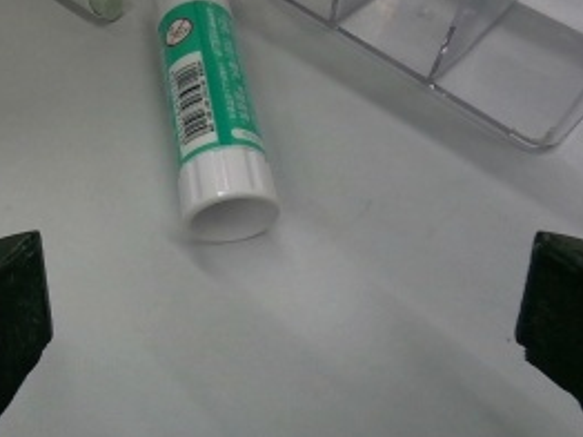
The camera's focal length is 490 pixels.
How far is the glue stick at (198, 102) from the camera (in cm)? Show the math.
Actual size ≈ 2.2 cm
Edge pixels: (170, 106), (248, 96)
Apparent size = √((248 - 170)² + (106 - 96)²) = 79 px
Distance from the camera = focal length · actual size / apparent size = 490 · 2.2 / 79 = 13.6 cm
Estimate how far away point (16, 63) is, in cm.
17.4
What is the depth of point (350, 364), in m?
0.12
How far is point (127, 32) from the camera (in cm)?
18.1
